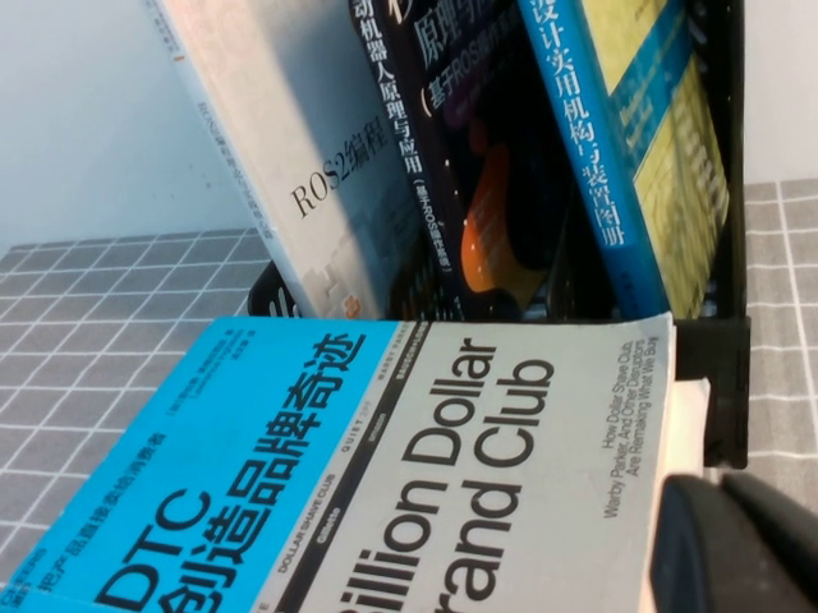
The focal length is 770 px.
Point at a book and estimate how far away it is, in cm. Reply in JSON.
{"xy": [316, 465], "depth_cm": 31.2}
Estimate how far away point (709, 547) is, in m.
0.09
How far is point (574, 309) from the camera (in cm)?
39.9
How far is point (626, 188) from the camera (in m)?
0.36
